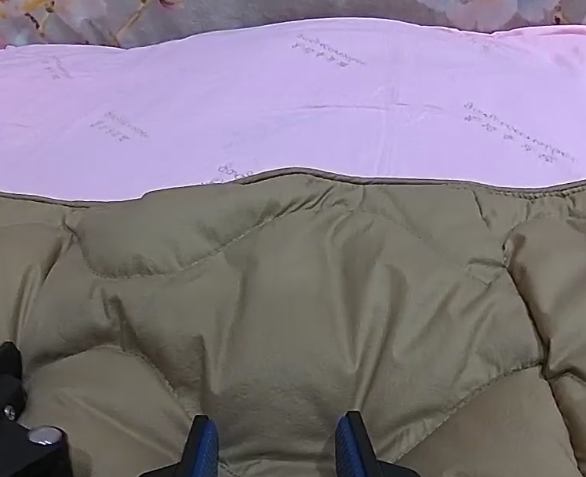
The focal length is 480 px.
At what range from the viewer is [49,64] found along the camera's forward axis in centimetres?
56.3

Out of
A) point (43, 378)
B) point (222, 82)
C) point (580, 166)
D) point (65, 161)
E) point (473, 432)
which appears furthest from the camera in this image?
point (222, 82)

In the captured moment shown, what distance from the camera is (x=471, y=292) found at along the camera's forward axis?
12.9 cm

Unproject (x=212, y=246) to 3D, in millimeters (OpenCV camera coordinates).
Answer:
(-26, 2, 154)

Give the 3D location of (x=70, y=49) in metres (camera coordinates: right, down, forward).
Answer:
(-0.318, -0.288, 0.625)

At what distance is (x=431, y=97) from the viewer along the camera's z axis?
41.3 centimetres

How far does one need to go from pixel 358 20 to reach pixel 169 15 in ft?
0.865

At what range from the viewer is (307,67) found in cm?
48.6

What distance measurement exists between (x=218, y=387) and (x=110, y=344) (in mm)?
40

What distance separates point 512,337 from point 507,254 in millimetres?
36

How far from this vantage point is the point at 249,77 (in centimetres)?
48.6

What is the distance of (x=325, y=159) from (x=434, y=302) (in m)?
0.220

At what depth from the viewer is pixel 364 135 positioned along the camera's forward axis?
0.364 metres

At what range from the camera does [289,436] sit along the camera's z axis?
0.372 feet

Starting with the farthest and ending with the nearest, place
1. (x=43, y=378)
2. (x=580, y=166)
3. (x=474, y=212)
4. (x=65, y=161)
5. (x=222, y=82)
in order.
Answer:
(x=222, y=82)
(x=65, y=161)
(x=580, y=166)
(x=474, y=212)
(x=43, y=378)

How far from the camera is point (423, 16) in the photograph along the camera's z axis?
61.2cm

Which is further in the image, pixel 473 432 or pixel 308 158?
pixel 308 158

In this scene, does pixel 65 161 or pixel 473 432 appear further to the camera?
pixel 65 161

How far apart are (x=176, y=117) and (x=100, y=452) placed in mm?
369

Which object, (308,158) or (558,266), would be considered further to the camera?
(308,158)

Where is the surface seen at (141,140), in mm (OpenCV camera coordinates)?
(-128, -87, 401)

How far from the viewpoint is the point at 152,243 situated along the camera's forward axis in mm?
154

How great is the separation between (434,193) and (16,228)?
162 mm
